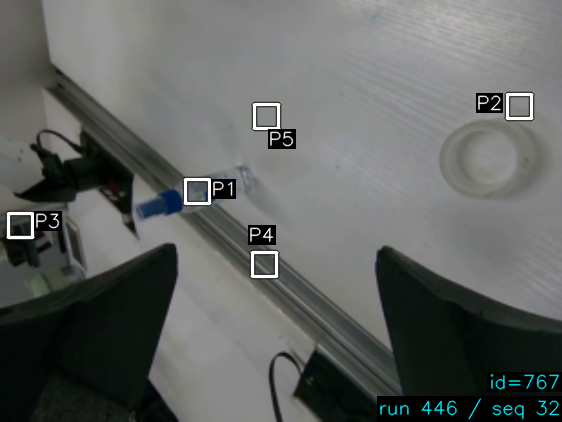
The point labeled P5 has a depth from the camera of 35 cm.
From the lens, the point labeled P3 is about 137 cm away.
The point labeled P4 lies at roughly 43 cm from the camera.
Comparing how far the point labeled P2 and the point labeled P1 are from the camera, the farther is the point labeled P1.
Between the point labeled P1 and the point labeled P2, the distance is 27 cm.
